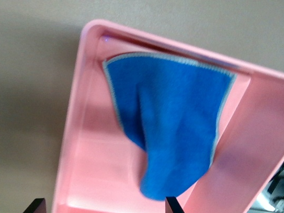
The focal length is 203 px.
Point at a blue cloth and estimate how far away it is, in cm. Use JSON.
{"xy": [171, 120], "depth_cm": 26.0}
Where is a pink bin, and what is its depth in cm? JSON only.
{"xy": [103, 173], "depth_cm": 34.7}
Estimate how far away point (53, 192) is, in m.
0.361
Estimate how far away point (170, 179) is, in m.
0.324
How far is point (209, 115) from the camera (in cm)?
30.2
